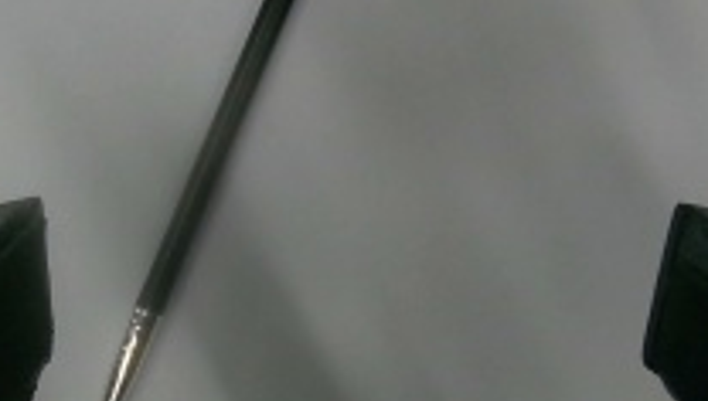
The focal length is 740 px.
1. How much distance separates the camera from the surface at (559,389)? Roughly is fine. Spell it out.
one hundred seventy-four millimetres
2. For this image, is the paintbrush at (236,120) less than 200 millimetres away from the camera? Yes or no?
yes
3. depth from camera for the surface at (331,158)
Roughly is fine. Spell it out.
one hundred sixty-one millimetres
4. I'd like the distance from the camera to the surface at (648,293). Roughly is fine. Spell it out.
one hundred seventy-seven millimetres
